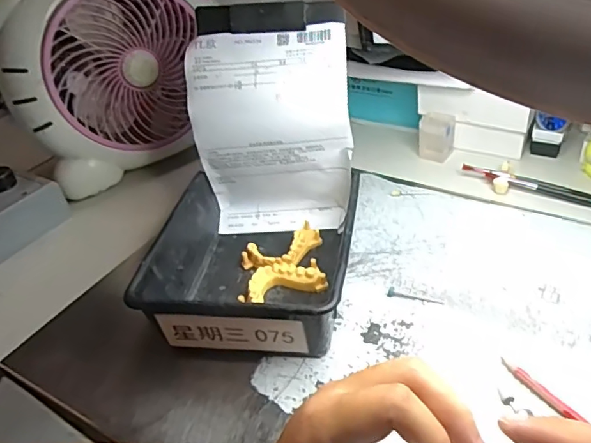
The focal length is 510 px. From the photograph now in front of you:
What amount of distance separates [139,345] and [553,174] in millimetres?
465

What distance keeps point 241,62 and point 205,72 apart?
0.115 ft

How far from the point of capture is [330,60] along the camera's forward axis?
0.45 m

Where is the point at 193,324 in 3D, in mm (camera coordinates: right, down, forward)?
(-76, 77, 397)

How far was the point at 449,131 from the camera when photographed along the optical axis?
0.58m

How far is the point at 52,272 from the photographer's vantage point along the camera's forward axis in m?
0.58

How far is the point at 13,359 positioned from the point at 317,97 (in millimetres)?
336

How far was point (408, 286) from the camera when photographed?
17.61 inches

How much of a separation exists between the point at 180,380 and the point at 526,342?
0.27 meters

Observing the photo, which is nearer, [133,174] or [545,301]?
[545,301]

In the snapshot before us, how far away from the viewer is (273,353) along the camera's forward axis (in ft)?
1.35

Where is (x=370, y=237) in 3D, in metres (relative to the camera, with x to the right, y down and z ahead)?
(0.076, 0.015, 0.506)

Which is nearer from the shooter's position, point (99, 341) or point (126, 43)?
point (99, 341)

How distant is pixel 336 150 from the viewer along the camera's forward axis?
18.61 inches

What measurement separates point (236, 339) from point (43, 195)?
0.31m

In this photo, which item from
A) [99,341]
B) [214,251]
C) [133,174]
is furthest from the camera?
[133,174]

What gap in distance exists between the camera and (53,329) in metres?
0.47

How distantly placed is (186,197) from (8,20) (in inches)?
10.12

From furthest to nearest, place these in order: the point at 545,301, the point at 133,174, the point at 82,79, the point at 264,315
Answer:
1. the point at 133,174
2. the point at 82,79
3. the point at 545,301
4. the point at 264,315

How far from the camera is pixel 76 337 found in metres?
0.46

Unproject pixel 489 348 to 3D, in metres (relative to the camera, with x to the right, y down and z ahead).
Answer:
(0.148, 0.097, 0.381)

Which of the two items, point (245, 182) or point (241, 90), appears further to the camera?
point (245, 182)

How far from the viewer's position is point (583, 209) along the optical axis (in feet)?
1.62
